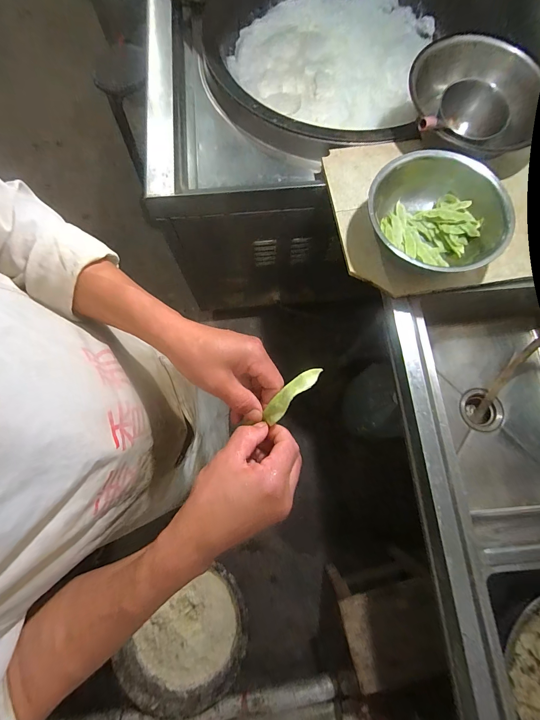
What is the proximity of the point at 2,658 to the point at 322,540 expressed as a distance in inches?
47.14

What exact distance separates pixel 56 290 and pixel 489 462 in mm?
951

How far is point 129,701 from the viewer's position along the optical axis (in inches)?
39.60

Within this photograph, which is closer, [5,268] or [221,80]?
[5,268]

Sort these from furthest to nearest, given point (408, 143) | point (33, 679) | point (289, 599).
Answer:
point (289, 599)
point (408, 143)
point (33, 679)

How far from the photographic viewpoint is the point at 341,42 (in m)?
0.988

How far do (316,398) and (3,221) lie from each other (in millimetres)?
1162

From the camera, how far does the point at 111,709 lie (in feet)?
3.241

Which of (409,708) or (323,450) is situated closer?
(409,708)

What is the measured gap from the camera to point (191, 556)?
0.868ft

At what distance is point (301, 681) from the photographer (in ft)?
3.324

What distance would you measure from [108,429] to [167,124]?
35.25 inches

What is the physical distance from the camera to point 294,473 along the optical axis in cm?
30.0

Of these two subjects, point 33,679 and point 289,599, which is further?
point 289,599

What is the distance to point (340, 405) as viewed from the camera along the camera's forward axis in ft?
4.254

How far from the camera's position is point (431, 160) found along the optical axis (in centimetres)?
64.1

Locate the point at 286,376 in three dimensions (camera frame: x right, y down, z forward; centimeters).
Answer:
(7.2, 7.2, 140.6)

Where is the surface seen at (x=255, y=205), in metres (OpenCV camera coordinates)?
(-0.035, -0.377, 0.779)

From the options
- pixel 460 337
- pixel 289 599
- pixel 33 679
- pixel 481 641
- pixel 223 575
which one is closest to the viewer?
pixel 33 679

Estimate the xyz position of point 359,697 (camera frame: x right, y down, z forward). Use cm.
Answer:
(27.7, 103.9, 97.9)

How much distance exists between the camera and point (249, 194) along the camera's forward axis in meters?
0.750

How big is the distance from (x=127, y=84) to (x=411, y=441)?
5.020 ft

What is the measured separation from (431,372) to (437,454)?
0.165 m
